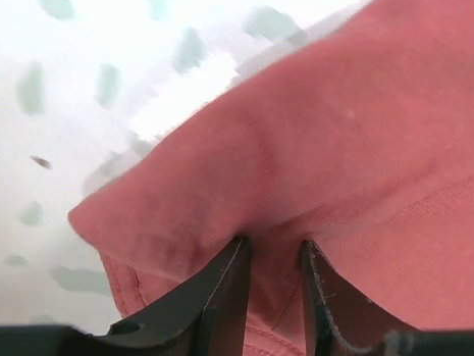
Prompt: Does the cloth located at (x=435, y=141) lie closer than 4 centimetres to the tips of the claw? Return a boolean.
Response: false

